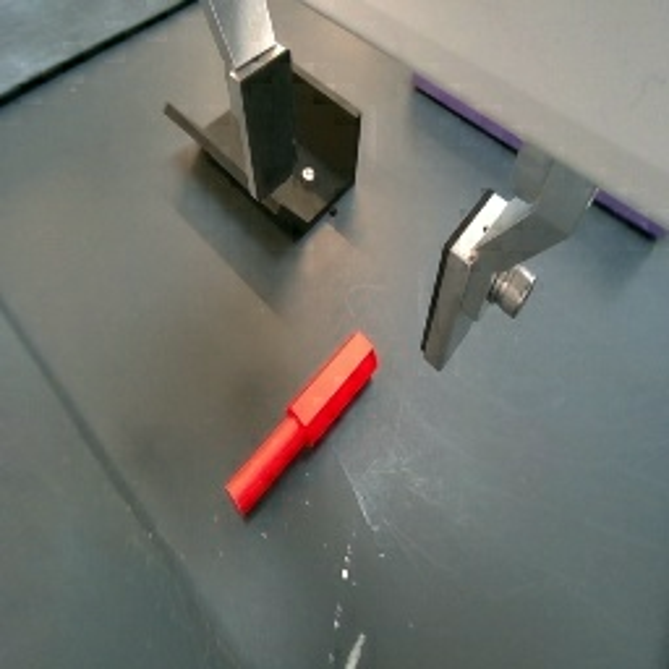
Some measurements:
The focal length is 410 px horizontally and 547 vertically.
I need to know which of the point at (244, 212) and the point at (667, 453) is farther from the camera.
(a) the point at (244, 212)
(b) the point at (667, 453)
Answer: a
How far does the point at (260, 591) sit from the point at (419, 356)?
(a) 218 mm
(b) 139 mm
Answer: b
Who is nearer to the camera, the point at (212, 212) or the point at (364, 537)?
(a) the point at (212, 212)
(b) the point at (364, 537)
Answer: b
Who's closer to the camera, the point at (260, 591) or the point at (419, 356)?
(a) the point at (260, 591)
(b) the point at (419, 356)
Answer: a
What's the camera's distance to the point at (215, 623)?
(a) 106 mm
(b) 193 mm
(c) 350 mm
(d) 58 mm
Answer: b
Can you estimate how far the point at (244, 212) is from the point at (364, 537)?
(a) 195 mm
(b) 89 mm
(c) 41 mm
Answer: a
